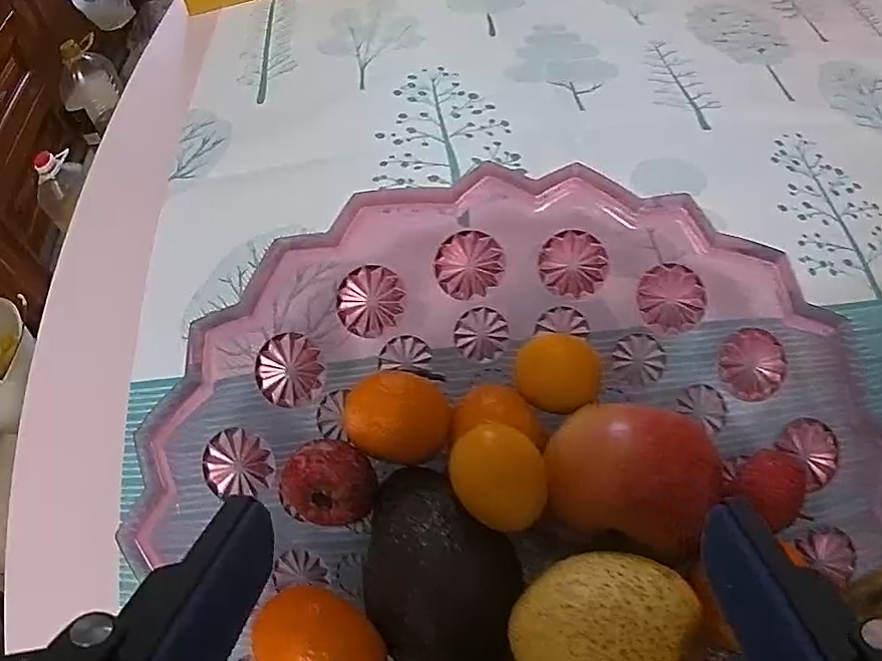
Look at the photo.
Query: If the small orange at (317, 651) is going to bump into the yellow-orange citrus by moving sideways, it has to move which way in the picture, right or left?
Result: right
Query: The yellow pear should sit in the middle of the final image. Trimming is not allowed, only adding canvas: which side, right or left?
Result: right
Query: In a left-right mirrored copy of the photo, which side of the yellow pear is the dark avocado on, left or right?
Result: right
